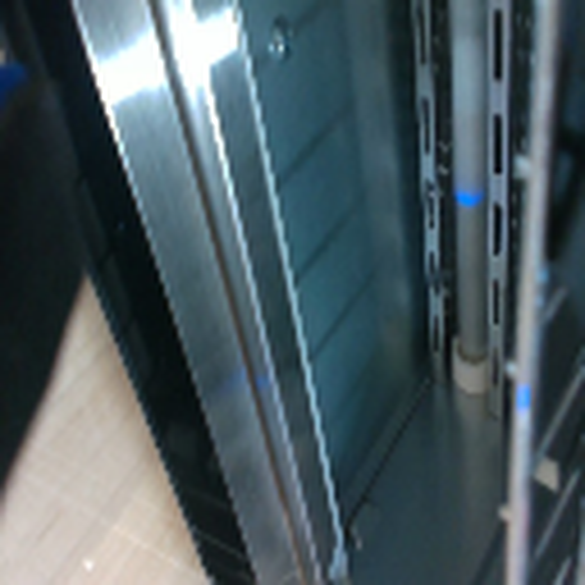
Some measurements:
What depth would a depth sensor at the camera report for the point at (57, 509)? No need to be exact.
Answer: 137 millimetres
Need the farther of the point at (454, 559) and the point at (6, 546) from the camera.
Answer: the point at (454, 559)
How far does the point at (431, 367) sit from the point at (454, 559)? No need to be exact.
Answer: 57 millimetres
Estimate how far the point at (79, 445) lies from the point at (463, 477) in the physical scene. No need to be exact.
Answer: 132 millimetres
